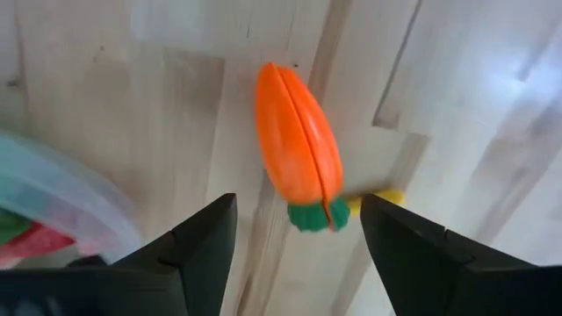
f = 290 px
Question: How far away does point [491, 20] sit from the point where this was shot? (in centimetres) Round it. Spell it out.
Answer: fifteen centimetres

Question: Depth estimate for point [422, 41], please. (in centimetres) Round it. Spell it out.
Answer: fifteen centimetres

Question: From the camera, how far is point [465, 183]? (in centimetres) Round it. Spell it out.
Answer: twenty centimetres

